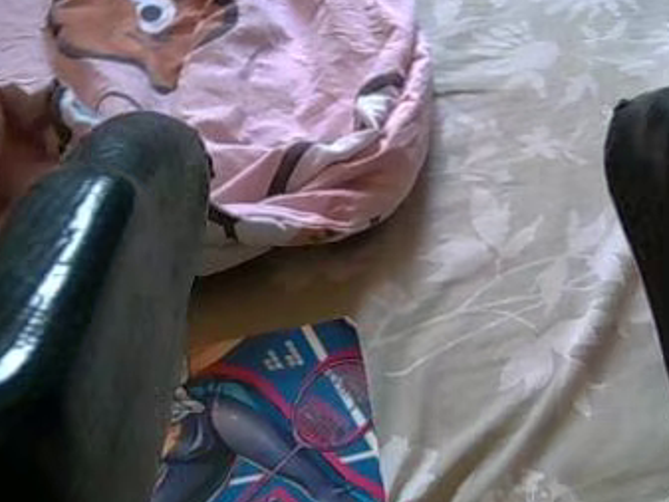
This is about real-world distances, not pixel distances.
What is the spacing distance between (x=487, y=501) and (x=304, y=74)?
1.024 feet

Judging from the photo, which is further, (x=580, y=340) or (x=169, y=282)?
(x=580, y=340)

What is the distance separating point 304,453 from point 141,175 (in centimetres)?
32.5

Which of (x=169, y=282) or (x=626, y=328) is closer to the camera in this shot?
(x=169, y=282)

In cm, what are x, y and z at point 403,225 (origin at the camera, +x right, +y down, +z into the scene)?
(4.2, -1.6, 48.2)

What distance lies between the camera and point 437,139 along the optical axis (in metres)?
0.53

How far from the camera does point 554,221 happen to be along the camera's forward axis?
477 millimetres

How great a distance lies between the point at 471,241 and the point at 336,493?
6.85 inches

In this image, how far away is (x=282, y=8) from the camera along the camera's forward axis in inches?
23.61

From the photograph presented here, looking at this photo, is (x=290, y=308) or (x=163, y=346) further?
(x=290, y=308)

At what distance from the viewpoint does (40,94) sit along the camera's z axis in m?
0.41

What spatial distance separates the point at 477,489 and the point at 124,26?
16.43 inches

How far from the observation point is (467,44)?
59.3 cm

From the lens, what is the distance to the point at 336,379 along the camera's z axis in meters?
0.41

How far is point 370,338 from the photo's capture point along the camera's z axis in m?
0.44

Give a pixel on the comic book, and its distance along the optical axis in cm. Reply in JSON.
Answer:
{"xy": [261, 497], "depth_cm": 37.6}

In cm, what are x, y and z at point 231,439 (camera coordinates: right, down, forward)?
(-5.0, 9.2, 39.7)

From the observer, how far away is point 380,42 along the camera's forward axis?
538mm
